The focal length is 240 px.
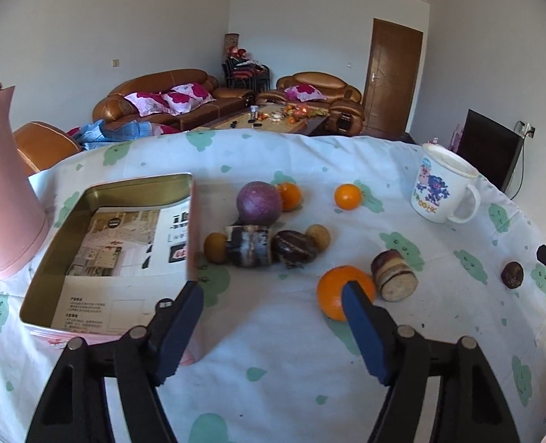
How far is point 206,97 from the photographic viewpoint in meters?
2.667

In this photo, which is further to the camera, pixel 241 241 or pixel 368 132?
pixel 368 132

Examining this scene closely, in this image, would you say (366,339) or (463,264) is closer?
(366,339)

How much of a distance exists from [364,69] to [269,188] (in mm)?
4254

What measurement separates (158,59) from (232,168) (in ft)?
10.611

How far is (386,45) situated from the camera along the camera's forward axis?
113.09 inches

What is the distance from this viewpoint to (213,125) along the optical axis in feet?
5.402

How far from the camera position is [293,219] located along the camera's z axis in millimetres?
284

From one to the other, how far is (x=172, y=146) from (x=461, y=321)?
42.1 cm

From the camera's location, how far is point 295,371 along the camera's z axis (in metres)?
0.144

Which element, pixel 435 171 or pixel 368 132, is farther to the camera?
pixel 368 132

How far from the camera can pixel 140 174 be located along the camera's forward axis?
289mm

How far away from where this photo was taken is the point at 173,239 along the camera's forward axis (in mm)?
236

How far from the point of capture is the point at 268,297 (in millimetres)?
194

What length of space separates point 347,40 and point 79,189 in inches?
172.31

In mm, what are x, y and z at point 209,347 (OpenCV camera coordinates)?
(-47, 94, 154)

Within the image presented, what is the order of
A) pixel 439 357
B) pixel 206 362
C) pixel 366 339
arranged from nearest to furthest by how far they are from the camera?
pixel 439 357, pixel 366 339, pixel 206 362

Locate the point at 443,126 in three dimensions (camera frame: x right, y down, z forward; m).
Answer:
(2.167, -1.206, 2.250)

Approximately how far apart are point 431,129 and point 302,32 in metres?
2.669

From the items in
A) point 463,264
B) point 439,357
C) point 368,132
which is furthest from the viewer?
point 368,132

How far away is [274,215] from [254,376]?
158 millimetres

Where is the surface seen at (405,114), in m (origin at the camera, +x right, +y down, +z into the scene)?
(2.400, -1.937, 3.490)

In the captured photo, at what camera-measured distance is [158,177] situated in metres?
0.257
